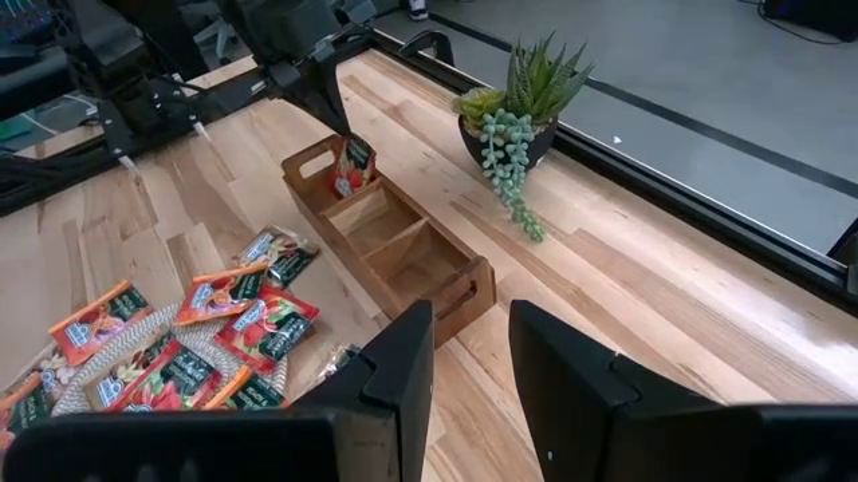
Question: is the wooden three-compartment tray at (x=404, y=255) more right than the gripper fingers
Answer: No.

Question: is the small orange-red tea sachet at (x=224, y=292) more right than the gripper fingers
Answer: No.

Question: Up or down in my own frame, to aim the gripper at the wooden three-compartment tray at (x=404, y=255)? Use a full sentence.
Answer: For pointing at the wooden three-compartment tray at (x=404, y=255), the required vertical shift in the end effector's frame is down.

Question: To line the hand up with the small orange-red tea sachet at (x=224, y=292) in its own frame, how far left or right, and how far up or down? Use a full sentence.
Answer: The in-plane displacement from the gripper axis to the small orange-red tea sachet at (x=224, y=292) amounts to 20.8cm to the left and 12.9cm down.

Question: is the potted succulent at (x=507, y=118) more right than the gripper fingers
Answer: Yes.

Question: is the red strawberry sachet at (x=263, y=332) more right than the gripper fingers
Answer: No.

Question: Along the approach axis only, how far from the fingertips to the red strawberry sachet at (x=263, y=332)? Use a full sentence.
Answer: The axial distance from the jaws to the red strawberry sachet at (x=263, y=332) is 21.7cm.

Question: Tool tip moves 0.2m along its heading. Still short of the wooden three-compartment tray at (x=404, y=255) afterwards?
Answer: Yes.

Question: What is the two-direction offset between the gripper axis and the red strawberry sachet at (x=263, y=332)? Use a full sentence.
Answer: To line the gripper up with the red strawberry sachet at (x=263, y=332) in its own frame, it should move 15.7cm to the left and 14.3cm down.

